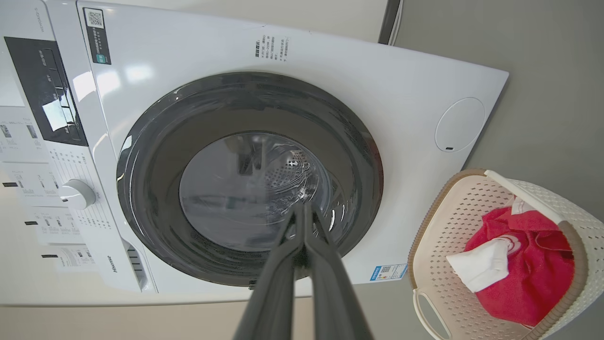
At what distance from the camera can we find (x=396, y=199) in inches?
20.38

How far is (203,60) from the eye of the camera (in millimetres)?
330

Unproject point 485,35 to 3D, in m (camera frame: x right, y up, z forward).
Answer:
(0.392, 0.286, 0.476)

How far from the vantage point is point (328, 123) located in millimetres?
366

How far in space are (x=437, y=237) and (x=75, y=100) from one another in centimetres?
68.3

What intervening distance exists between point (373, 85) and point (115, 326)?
3.930 ft

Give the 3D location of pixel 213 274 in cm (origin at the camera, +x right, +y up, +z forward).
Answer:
(-19.7, -23.4, 51.2)

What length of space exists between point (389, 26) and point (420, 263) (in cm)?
60.4

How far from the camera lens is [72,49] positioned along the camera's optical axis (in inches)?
12.09

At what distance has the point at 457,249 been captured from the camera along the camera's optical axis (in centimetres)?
47.2

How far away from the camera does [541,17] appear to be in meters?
0.372

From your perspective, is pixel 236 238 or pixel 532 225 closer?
pixel 532 225

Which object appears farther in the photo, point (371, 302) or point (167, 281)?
point (371, 302)

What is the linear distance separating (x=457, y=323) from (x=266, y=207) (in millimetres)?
426

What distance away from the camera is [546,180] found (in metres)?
0.366

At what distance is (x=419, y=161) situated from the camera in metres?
0.473

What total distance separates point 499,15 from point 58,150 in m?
0.866

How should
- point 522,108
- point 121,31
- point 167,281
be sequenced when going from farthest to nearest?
point 167,281, point 522,108, point 121,31

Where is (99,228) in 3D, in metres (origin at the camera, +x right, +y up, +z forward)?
(-0.415, -0.123, 0.461)

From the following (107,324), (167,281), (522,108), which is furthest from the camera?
(107,324)

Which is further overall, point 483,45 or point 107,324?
point 107,324

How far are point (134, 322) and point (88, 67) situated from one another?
97.4 cm

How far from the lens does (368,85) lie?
0.375 meters
